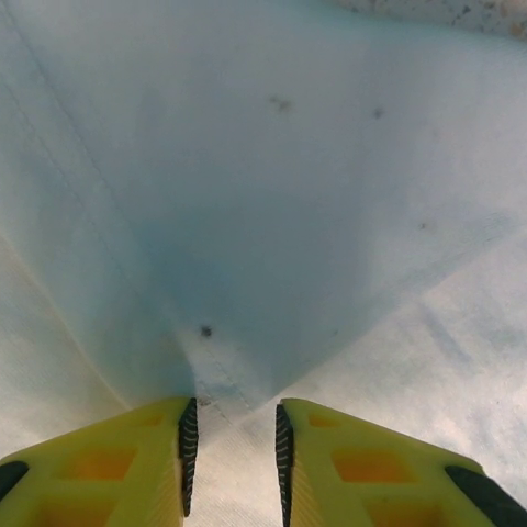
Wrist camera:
Range to the cloth at pixel x=309, y=180?
(a) 19 cm
(b) 4 cm
(c) 9 cm
(d) 2 cm

c

Horizontally speaking, is the cloth at pixel x=309, y=180 right of the tool tip?
(a) Yes
(b) No

a

How far vertically does the cloth at pixel x=309, y=180 sit from the gripper's forward line, in the gripper's own frame?
(a) down: 5 cm
(b) up: 5 cm

b

